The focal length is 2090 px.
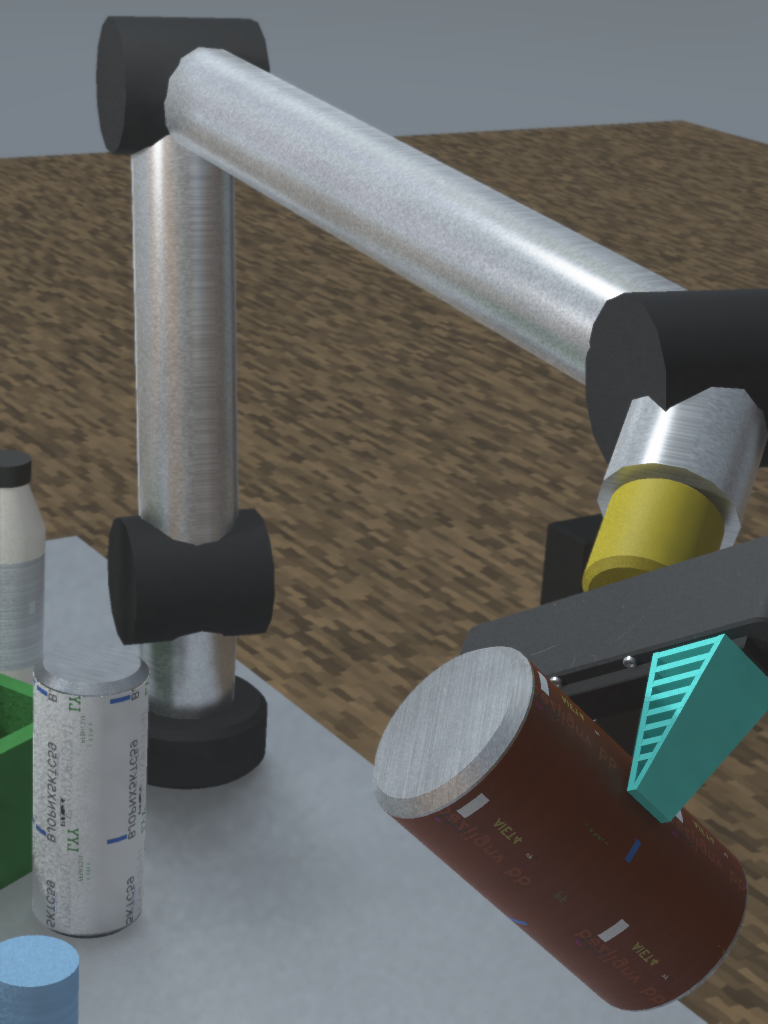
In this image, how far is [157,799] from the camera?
112.8 cm

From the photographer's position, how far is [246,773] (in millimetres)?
1154

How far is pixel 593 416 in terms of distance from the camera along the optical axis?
2.716ft

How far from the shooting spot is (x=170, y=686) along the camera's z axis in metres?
1.14

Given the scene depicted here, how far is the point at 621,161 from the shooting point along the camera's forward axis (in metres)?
6.37

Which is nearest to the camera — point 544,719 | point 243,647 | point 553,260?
point 544,719

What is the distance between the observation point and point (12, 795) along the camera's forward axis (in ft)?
3.35

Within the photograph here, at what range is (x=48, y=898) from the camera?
0.99 m

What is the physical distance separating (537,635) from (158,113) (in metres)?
0.43

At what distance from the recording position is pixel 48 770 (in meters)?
0.97

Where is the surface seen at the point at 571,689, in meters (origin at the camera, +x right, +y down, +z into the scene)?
(0.065, 0.061, 0.725)

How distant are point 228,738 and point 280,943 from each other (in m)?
0.16

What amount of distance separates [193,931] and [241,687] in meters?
0.20

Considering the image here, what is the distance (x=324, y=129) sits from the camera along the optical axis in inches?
38.32

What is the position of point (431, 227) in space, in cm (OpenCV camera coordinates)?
(2.0, -12.2, 90.2)

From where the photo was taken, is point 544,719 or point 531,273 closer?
point 544,719

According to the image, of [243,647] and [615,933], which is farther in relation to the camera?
[243,647]

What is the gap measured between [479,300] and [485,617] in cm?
214.6

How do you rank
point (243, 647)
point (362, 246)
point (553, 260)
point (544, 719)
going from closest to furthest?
point (544, 719), point (553, 260), point (362, 246), point (243, 647)

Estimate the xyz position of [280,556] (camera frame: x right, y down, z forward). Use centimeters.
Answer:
(-15.7, 6.8, 318.1)

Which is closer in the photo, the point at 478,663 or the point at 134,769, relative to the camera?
the point at 478,663

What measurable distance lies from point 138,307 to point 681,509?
1.444ft

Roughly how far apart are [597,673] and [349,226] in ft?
1.01
